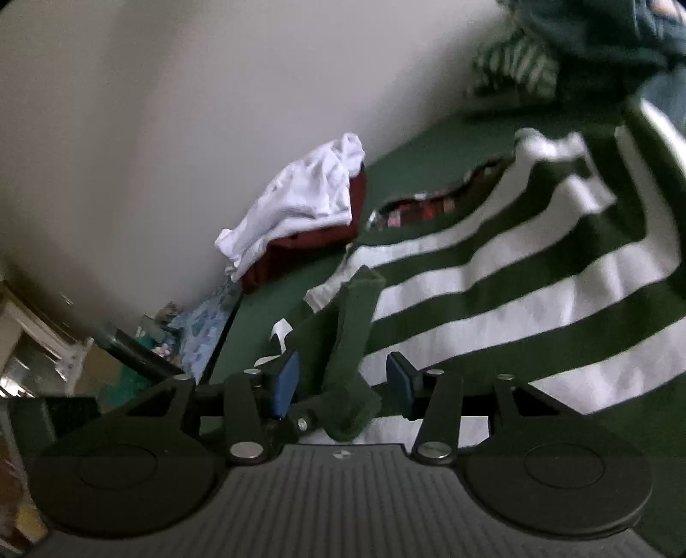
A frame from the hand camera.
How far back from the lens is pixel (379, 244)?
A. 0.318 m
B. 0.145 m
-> A. 0.318 m
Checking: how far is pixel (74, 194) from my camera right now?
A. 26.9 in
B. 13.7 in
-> A. 26.9 in
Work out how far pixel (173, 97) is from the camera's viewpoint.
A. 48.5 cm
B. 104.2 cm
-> A. 48.5 cm
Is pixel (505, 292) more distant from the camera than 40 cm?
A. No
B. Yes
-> A. No
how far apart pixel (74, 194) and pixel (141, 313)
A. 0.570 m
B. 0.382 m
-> A. 0.570 m
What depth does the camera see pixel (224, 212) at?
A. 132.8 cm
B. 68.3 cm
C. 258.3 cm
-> B. 68.3 cm
